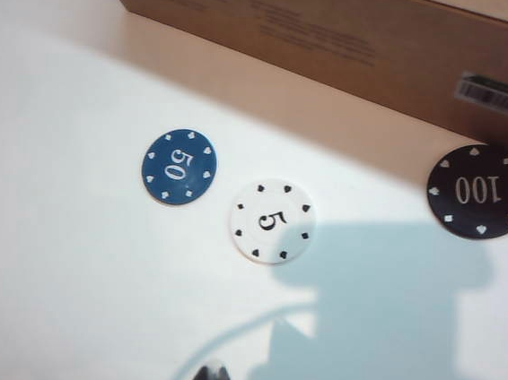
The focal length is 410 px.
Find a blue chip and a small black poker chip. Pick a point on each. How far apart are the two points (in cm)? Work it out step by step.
Blue chip: pixel (179, 166), depth ≈ 19.8 cm
Small black poker chip: pixel (480, 185), depth ≈ 16.3 cm
Difference in the image plane ≈ 12.7 cm
Depth difference = 19.8 - 16.3 = 3.5 cm
Total distance = sqrt(difference in the image plane^2 + depth difference^2) = sqrt(12.7^2 + 3.5^2) = 13.2 cm
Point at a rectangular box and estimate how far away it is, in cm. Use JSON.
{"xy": [448, 64], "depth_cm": 13.6}
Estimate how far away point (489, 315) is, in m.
0.153
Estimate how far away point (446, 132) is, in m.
0.172
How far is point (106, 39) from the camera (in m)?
0.231
